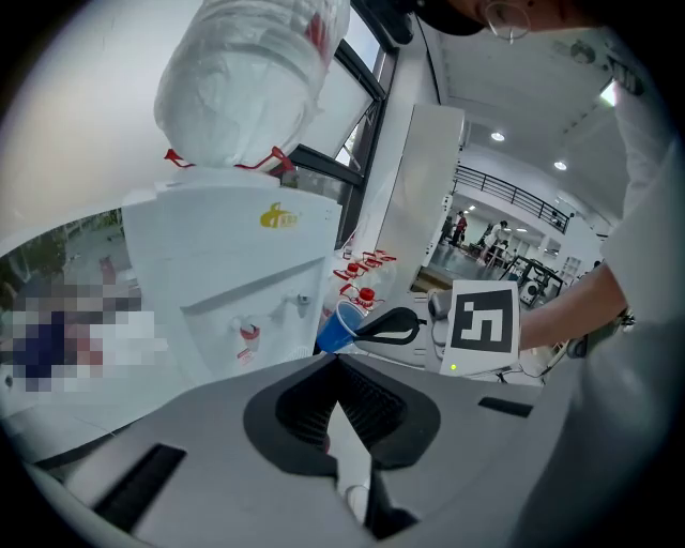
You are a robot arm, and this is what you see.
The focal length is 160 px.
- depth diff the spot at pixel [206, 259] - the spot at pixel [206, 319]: -40 mm
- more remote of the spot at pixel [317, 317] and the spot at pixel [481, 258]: the spot at pixel [481, 258]
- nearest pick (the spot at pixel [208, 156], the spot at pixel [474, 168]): the spot at pixel [208, 156]
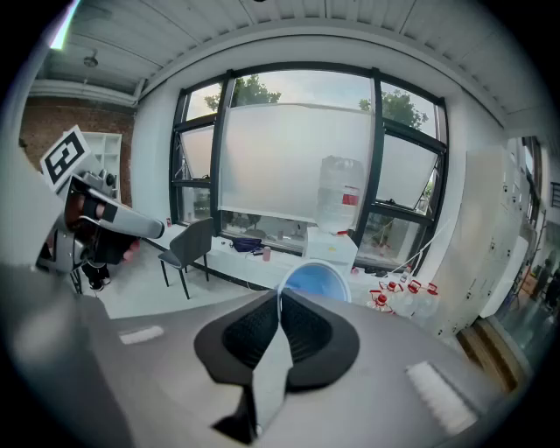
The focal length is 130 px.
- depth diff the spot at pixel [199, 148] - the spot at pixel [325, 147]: 399 mm
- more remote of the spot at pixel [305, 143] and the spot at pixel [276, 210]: the spot at pixel [276, 210]
